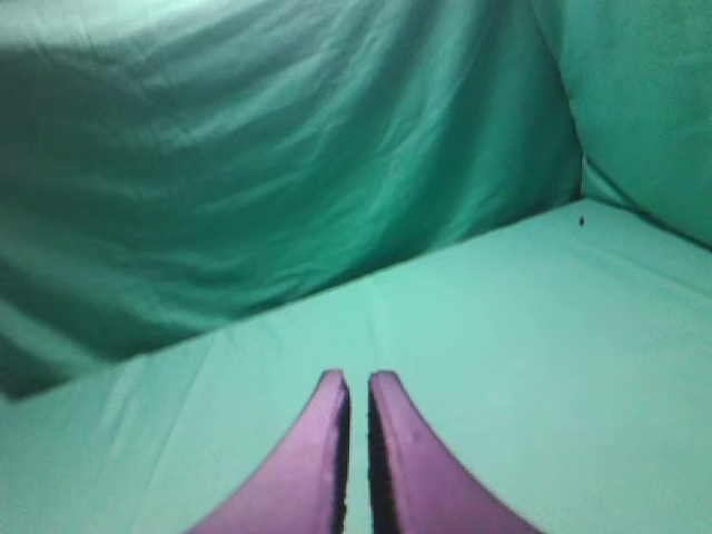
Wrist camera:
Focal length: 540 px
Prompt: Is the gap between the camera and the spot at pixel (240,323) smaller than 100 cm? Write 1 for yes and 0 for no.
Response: 1

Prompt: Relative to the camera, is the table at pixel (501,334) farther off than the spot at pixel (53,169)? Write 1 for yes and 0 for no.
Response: 0

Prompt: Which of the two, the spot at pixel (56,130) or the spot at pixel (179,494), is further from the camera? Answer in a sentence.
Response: Out of the spot at pixel (56,130) and the spot at pixel (179,494), the one further from the camera is the spot at pixel (56,130).

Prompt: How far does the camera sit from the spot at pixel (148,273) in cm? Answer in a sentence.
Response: The distance from the camera to the spot at pixel (148,273) is 80.3 cm.

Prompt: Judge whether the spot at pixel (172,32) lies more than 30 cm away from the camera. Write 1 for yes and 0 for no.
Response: 1

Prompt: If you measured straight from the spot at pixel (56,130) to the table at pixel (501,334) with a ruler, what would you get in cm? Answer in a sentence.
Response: The spot at pixel (56,130) and the table at pixel (501,334) are 59.8 cm apart.

